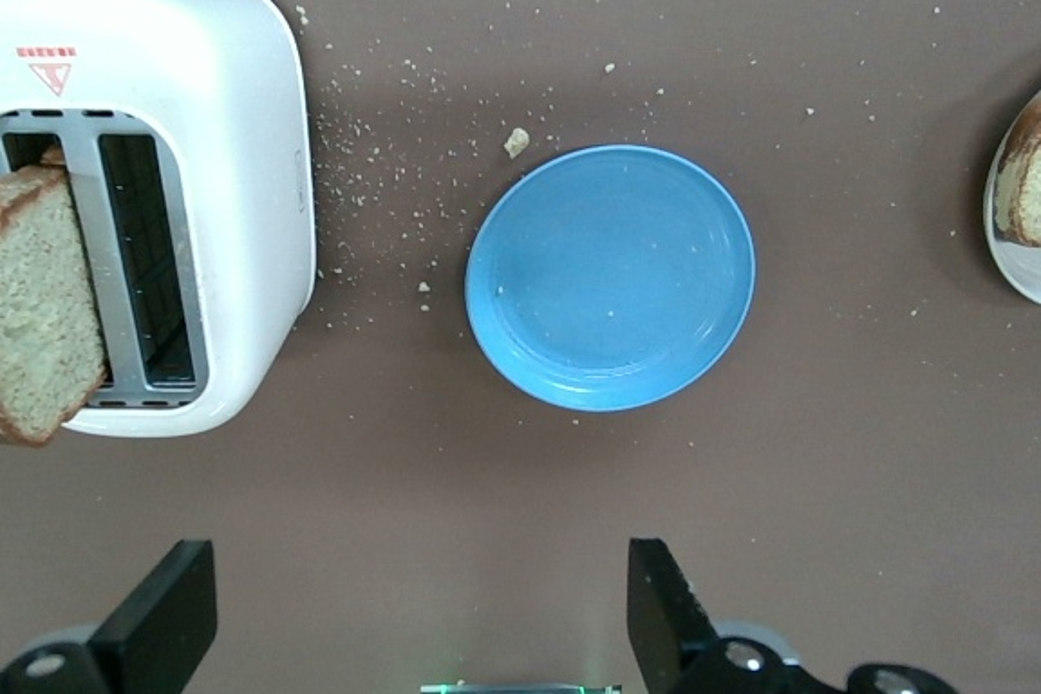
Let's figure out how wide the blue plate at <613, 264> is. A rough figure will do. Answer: Approximately 20 cm
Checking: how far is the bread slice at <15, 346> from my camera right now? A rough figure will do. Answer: Approximately 28 cm
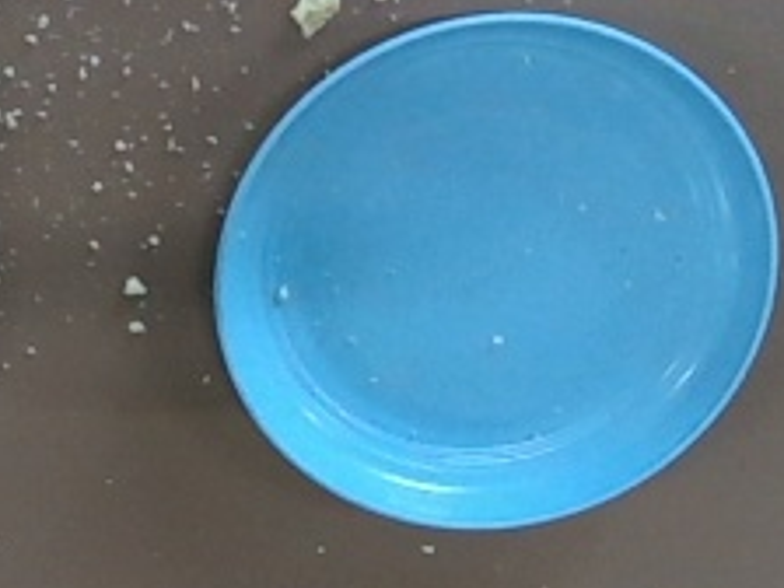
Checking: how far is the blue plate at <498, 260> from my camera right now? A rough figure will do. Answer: Approximately 49 cm
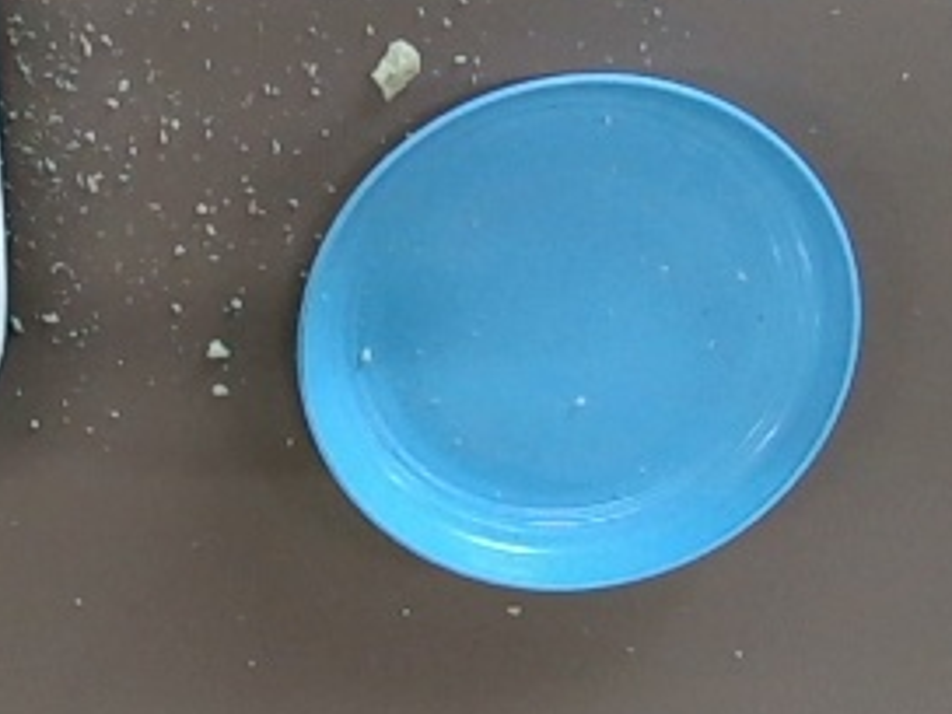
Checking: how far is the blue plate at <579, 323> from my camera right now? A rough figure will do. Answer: Approximately 49 cm
